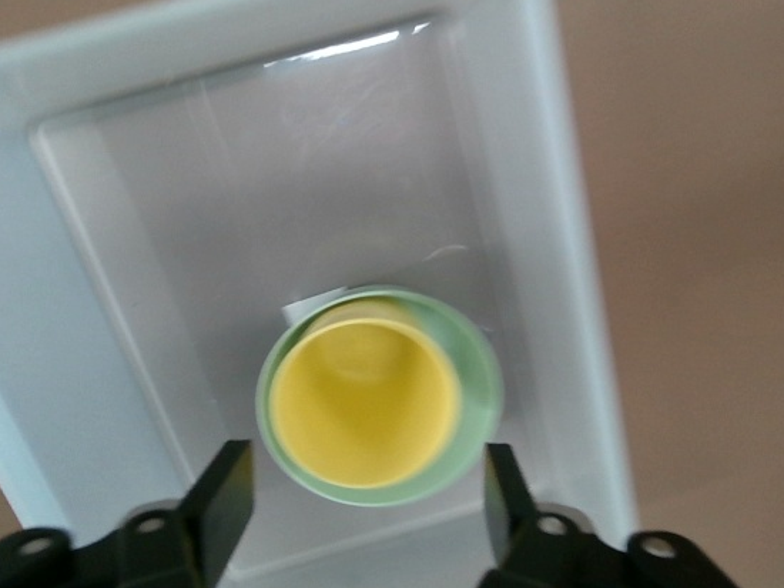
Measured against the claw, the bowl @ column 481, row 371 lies right.
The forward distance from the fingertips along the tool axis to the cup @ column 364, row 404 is 123 mm.
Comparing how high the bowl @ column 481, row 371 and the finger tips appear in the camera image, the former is higher.
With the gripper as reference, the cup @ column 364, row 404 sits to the left.
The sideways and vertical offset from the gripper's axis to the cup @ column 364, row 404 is 11 mm left and 27 mm down.
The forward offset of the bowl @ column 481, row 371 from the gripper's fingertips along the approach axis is 117 mm.
